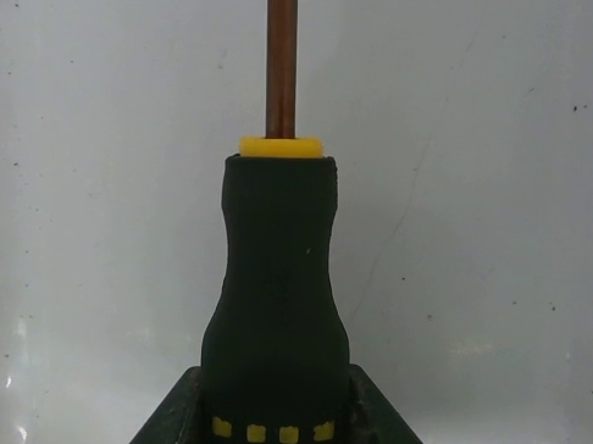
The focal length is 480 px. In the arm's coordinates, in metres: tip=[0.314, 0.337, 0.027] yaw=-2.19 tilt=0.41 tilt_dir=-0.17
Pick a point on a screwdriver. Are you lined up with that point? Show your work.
Screwdriver: at (280, 425)
Spot straight below the gripper: (274, 392)
Error right in the image ≈ 0.005 m
Error up in the image ≈ 0.005 m (measured parallel to the ground, though from here the point appears below the landing spot)
Image right, in the arm's axes = (cos(yaw), sin(yaw)) = (cos(-2.19), sin(-2.19)) = (-0.580, -0.814)
Image up, in the arm's axes = (-sin(yaw), cos(yaw)) = (0.814, -0.580)
Move = error right × image right + error up × image up = 0.005 × (-0.580, -0.814) + 0.005 × (0.814, -0.580) = (0.001, -0.007) m
Goal = tip + move = (0.314, 0.337) + (0.001, -0.007) = (0.315, 0.330) m
Length of the move = √(0.001² + (-0.007)²) = 0.007 m
Lined up (within 0.02 m)? 0.007 < 0.02, so yes
